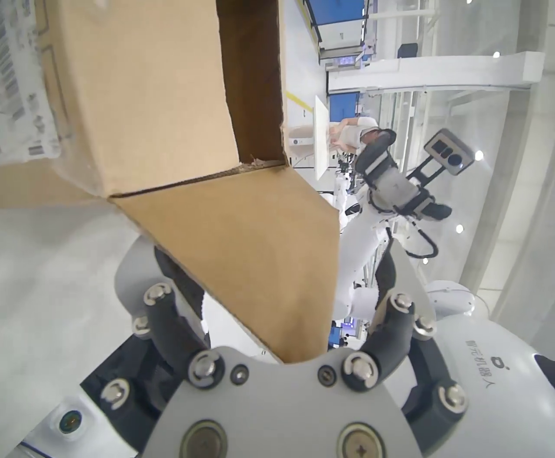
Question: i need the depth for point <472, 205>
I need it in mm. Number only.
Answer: 5096

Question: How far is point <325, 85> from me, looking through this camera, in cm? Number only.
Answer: 546

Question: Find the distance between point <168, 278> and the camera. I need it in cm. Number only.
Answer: 8

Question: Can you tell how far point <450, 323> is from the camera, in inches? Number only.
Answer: 15

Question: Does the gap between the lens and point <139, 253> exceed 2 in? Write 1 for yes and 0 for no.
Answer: 1

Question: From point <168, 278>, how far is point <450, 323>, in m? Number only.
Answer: 0.49

